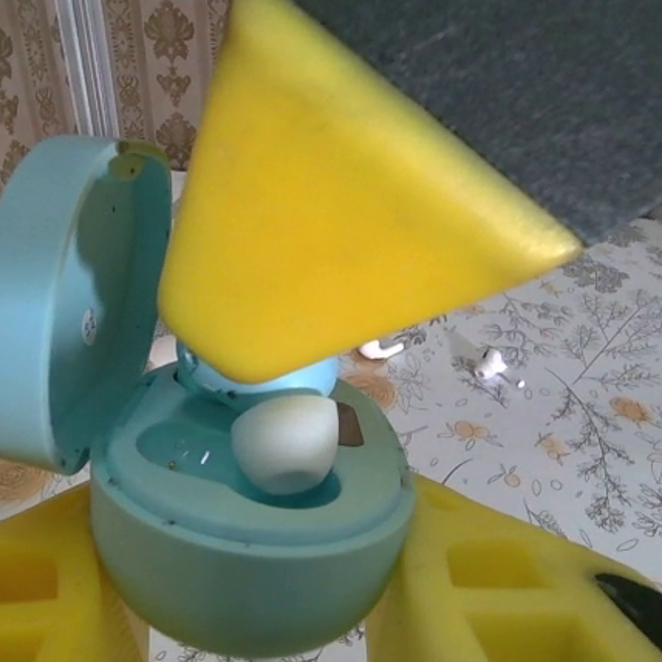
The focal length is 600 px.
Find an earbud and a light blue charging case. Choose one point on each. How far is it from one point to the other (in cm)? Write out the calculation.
Earbud: pixel (286, 438), depth ≈ 6.3 cm
Light blue charging case: pixel (237, 569), depth ≈ 5.6 cm
Difference across the image ≈ 1.2 cm
Depth difference = 6.3 − 5.6 = 0.7 cm
Distance = √(difference across the image² + depth difference²) = √(1.2² + 0.7²) = 1.4 cm
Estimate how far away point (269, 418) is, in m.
0.065
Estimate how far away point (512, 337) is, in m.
0.440
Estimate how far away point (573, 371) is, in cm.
40.5
